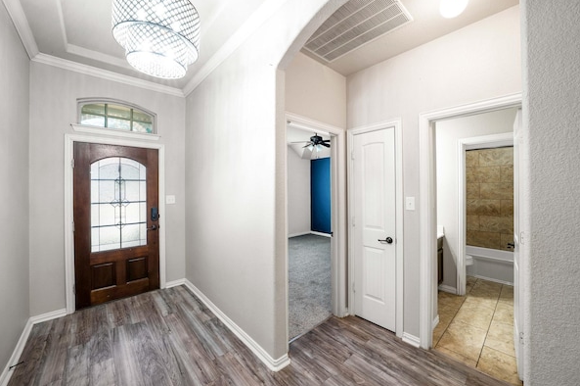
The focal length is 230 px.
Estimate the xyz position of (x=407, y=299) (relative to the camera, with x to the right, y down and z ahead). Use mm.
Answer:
(1140, 1037, 2249)

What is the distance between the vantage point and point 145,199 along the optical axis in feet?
10.6

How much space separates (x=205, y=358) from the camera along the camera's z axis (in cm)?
196

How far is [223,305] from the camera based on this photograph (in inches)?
100.0

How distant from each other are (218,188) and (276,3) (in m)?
1.81

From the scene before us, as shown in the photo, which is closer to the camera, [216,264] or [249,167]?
[249,167]

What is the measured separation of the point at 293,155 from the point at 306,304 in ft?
17.7

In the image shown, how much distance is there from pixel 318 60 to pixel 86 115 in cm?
291

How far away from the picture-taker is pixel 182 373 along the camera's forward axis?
1786 mm

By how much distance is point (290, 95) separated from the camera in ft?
7.42

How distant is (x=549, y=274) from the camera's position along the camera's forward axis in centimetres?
73

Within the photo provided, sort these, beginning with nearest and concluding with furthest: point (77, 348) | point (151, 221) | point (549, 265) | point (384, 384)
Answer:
1. point (549, 265)
2. point (384, 384)
3. point (77, 348)
4. point (151, 221)

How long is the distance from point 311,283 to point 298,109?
2666mm

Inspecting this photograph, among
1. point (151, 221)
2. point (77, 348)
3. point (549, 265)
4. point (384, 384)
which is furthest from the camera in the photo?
point (151, 221)

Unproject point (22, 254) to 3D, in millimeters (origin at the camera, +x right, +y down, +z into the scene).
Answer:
(-2612, 597, 2190)

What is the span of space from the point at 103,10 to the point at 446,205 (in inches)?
177

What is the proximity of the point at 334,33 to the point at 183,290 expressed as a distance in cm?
362

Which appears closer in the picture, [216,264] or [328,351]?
[328,351]

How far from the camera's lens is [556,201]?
725 millimetres

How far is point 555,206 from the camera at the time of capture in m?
0.72

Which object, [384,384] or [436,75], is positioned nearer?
[384,384]

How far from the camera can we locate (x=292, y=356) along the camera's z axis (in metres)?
2.00

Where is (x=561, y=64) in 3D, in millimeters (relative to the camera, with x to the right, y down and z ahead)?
(822, -389, 719)
